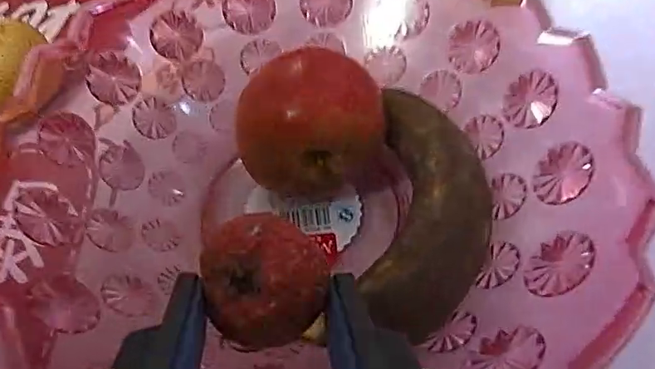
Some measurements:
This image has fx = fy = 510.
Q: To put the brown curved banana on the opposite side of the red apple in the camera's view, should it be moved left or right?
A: left
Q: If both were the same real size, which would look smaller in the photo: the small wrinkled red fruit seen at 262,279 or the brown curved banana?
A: the brown curved banana
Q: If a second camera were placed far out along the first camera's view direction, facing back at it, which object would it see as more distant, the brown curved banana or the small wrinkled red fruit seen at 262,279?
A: the small wrinkled red fruit
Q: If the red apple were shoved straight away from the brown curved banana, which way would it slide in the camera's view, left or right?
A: left
